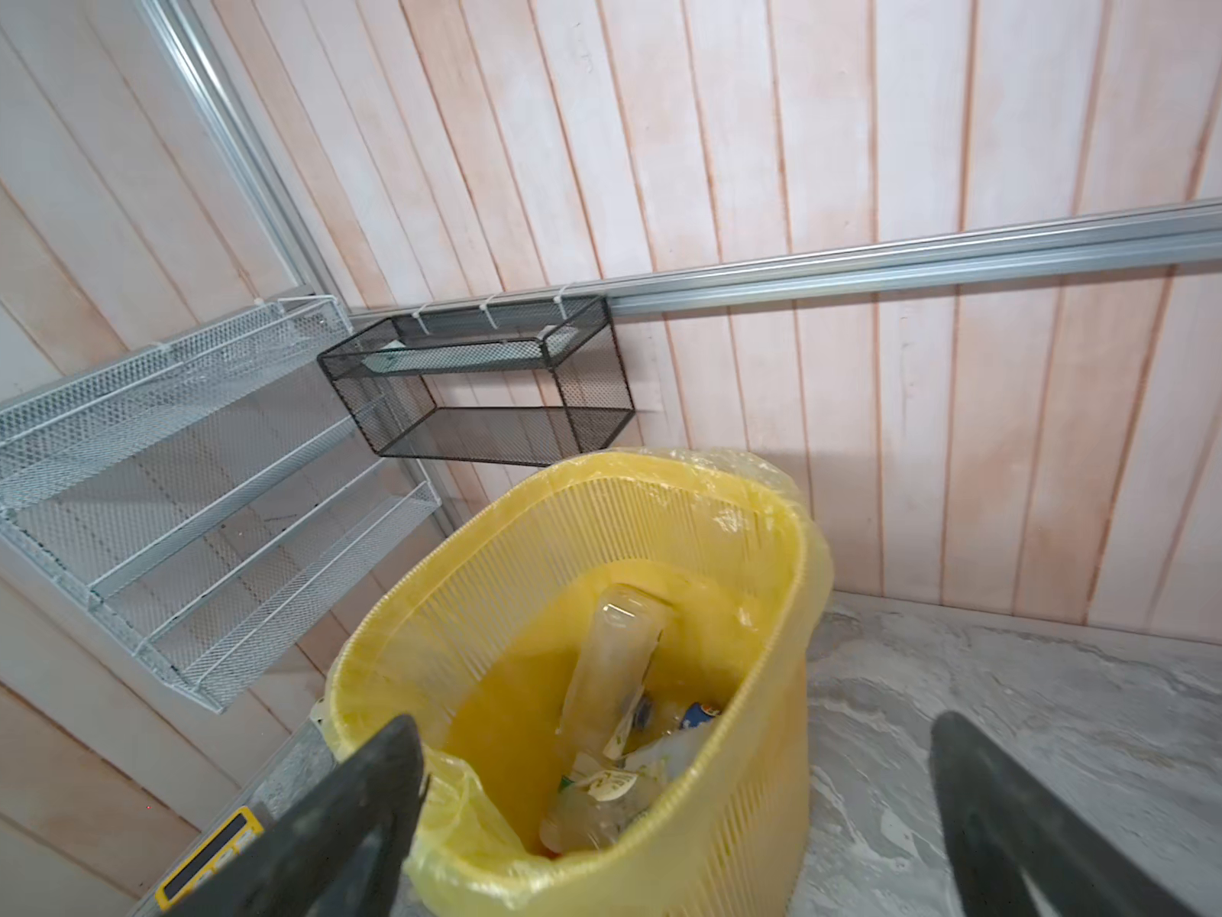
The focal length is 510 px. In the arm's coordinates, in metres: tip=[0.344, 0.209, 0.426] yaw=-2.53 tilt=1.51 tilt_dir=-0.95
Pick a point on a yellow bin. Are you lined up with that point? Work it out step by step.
Yellow bin: pixel (691, 526)
Where the gripper would land, going straight down: below the image
Gap right in the image ≈ -0.020 m
Gap up in the image ≈ 0.259 m
Image right, in the arm's axes = (cos(yaw), sin(yaw)) = (cos(-2.53), sin(-2.53)) = (-0.819, -0.574)
Image up, in the arm's axes = (-sin(yaw), cos(yaw)) = (0.574, -0.819)
Move = gap right × image right + gap up × image up = -0.020 × (-0.819, -0.574) + 0.259 × (0.574, -0.819) = (0.165, -0.201) m
New position = tip + move = (0.344, 0.209) + (0.165, -0.201) = (0.509, 0.008) m
Length of the move = √(0.165² + (-0.201)²) = 0.260 m
Lined up (within 0.02 m)? 0.260 ≥ 0.02, so no
